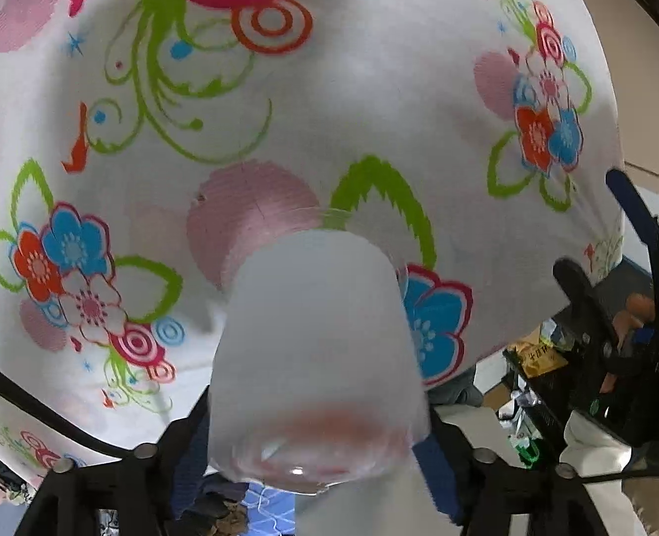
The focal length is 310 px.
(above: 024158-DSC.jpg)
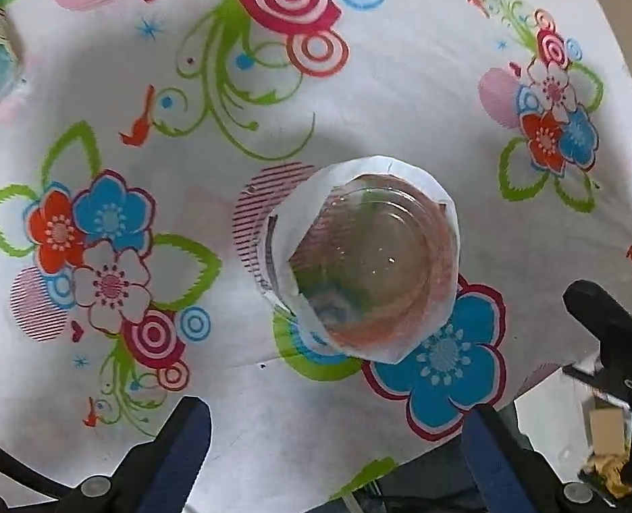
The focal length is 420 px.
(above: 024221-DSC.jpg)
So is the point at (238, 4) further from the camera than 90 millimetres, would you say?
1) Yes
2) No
1) Yes
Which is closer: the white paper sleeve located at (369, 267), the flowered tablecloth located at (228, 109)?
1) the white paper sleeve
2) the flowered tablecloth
1) the white paper sleeve
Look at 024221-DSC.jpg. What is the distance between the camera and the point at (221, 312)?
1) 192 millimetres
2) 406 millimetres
1) 192 millimetres
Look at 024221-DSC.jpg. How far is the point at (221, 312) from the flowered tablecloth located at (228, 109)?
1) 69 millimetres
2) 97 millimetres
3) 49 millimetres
2) 97 millimetres
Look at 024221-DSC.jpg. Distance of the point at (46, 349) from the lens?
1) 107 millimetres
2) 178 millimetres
2) 178 millimetres
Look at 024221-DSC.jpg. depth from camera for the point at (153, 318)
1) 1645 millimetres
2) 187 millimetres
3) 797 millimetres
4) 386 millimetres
2) 187 millimetres
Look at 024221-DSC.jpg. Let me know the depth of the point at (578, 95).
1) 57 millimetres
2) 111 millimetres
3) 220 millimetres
3) 220 millimetres
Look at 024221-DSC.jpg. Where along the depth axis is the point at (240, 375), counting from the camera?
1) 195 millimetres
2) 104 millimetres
1) 195 millimetres
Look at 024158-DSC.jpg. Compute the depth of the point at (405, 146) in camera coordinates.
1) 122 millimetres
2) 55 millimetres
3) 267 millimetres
1) 122 millimetres
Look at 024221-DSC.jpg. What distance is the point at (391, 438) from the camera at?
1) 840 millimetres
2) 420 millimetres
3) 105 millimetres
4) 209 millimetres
4) 209 millimetres
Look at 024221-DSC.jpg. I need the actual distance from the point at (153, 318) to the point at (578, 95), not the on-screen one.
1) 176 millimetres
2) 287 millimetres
2) 287 millimetres
